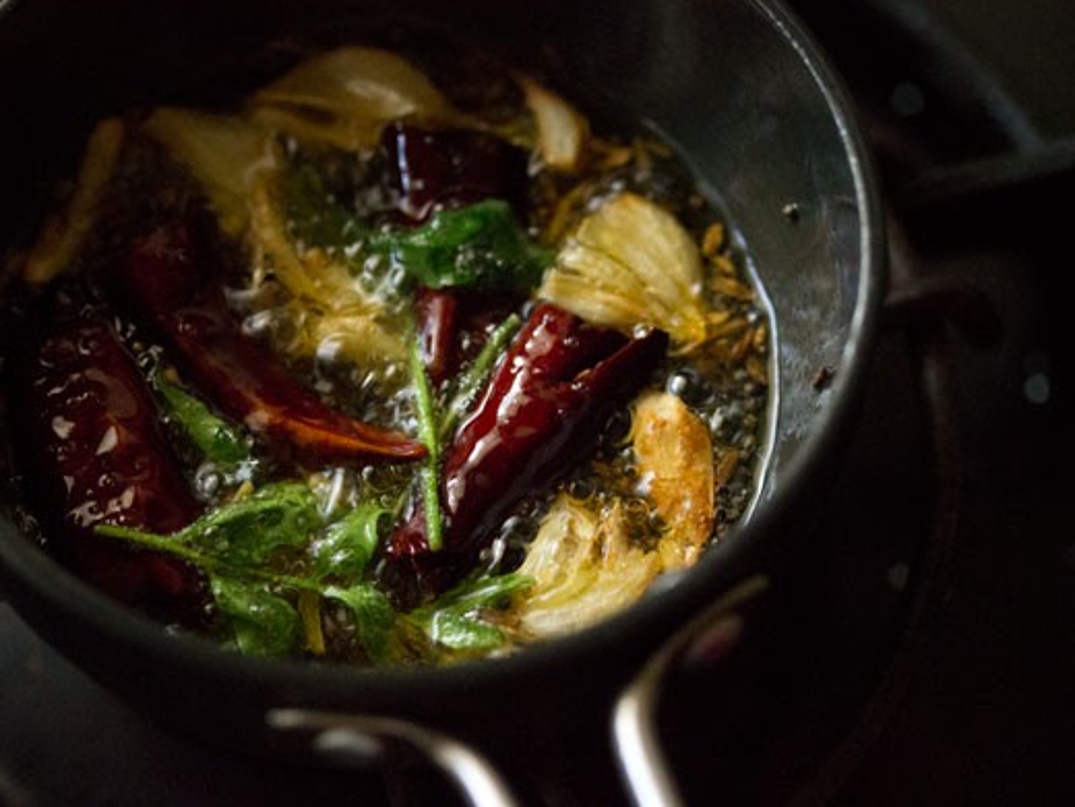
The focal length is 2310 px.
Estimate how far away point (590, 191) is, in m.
0.320
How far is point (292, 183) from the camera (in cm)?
31.6
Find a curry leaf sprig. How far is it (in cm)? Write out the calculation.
Pixel: (319, 565)
Opposite edges: (96, 528), (501, 632)
Size in pixels = √((501 − 96)² + (632 − 528)²) = 418 px
Actual size ≈ 5.0 cm
Depth = focal length × actual size ÷ size in pixels = 2310 × 5.0 ÷ 418 = 27.6 cm
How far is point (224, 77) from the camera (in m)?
0.331
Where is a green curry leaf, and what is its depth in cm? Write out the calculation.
Pixel: (470, 249)
Opposite edges: (373, 243), (553, 255)
Size in pixels = √((553 − 373)² + (255 − 243)²) = 180 px
Actual size ≈ 2.4 cm
Depth = focal length × actual size ÷ size in pixels = 2310 × 2.4 ÷ 180 = 30.8 cm
